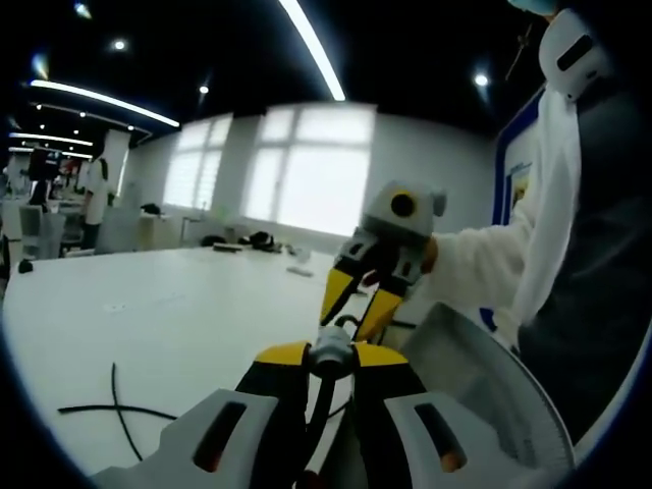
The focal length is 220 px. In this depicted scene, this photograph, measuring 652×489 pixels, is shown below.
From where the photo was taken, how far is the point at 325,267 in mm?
1523

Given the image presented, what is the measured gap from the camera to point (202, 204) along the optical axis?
297.3 cm

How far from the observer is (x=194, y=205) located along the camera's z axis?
9.898 ft

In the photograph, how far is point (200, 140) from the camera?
115.91 inches

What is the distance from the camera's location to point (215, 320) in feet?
1.65

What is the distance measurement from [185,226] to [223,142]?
1.45 meters

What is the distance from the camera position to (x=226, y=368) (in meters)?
0.34

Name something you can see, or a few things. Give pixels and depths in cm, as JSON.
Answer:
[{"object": "white sleeve", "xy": [478, 267], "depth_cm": 26.2}]

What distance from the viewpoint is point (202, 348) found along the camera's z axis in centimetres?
36.9

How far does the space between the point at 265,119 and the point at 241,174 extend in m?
0.89

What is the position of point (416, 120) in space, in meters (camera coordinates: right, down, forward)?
(1.102, -1.594, 2.242)

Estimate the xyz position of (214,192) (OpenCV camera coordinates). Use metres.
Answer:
(-1.755, -0.835, 2.903)

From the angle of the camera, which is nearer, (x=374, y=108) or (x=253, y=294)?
(x=253, y=294)

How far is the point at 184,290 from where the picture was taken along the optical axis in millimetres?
614

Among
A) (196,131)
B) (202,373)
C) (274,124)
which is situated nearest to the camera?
(202,373)

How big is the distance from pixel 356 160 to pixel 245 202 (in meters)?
1.59

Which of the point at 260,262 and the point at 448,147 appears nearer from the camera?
the point at 260,262

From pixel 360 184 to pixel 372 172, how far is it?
0.21 m
